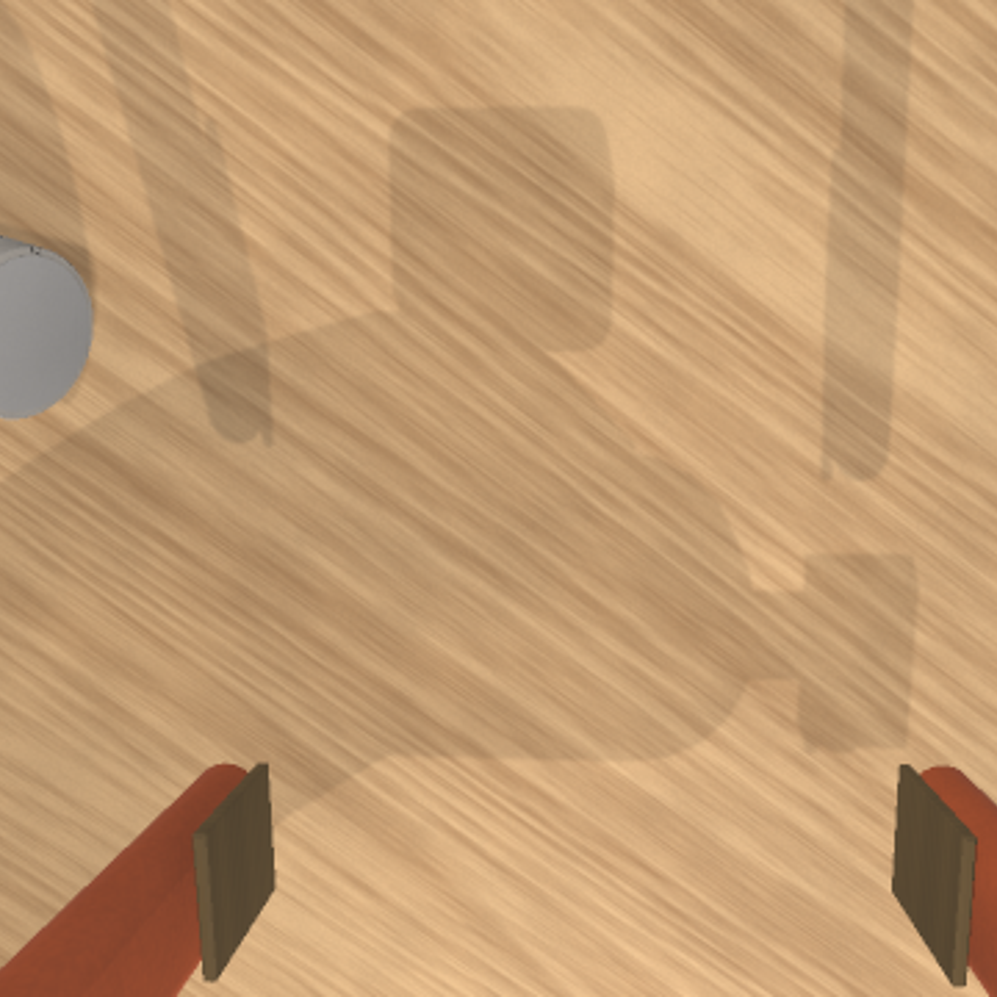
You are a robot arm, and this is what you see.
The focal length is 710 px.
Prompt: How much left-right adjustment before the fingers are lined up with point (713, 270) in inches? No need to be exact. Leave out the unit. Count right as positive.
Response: +1

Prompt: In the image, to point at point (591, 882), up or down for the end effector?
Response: down

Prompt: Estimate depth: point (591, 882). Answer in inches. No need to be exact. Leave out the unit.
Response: 6

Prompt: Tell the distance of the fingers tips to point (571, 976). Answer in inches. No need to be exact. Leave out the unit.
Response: 3

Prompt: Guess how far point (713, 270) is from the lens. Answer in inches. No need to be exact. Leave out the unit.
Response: 6

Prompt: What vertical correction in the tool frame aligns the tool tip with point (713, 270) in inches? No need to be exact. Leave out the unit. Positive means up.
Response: +4

